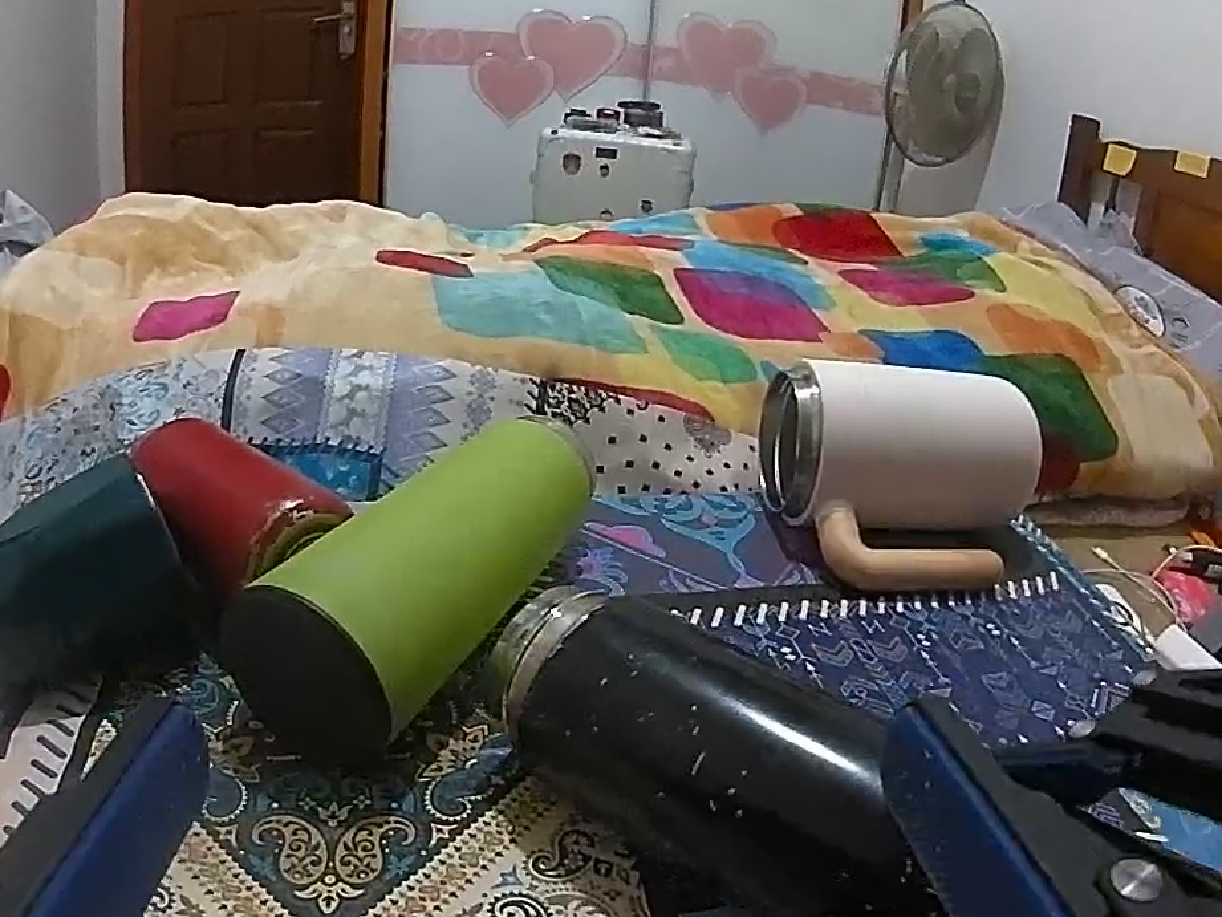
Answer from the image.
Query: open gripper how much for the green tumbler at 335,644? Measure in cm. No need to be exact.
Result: 6 cm
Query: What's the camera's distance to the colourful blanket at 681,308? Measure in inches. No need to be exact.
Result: 32 in
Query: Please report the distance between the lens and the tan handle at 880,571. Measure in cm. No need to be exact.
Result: 34 cm
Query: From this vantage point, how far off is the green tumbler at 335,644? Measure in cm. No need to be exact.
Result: 22 cm
